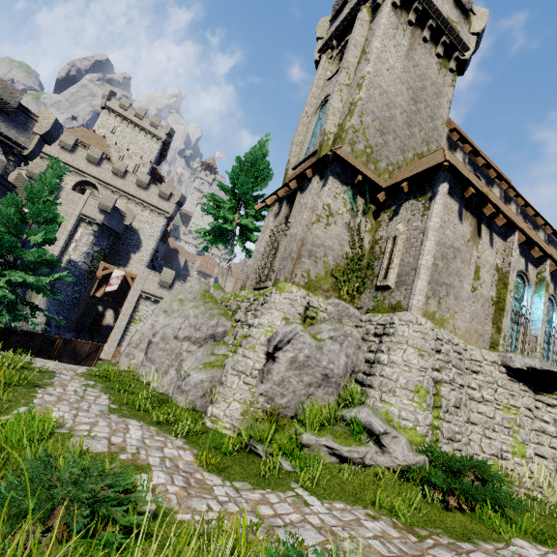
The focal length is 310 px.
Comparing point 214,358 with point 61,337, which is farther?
point 61,337

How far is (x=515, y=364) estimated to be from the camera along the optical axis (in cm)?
1042

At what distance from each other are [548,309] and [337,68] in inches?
697

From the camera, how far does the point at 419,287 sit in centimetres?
1039

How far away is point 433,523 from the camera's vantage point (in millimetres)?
5502

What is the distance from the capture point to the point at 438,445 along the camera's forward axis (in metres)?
8.62

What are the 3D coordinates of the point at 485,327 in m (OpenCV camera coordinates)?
(8.44, 2.00, 12.19)

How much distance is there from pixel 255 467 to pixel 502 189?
21.4 metres

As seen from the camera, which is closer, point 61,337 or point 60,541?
point 60,541

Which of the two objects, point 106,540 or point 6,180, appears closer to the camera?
point 106,540

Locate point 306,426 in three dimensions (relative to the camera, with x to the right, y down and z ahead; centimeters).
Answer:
(68, 365, 745)

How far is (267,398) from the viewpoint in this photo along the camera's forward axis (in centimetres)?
891

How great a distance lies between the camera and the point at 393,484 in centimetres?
639

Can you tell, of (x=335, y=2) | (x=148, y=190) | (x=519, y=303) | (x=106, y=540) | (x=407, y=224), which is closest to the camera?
(x=106, y=540)

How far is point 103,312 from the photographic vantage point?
39.9 metres

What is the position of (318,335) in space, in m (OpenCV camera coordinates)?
(1.31, 1.84, 9.86)

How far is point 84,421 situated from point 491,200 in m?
15.0

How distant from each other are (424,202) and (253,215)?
1309 centimetres

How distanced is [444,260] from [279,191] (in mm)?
8483

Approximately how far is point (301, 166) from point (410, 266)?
837 centimetres

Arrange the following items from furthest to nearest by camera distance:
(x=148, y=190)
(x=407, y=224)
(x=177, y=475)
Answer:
(x=148, y=190)
(x=407, y=224)
(x=177, y=475)

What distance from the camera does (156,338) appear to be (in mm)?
13386

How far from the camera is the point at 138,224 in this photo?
42934mm
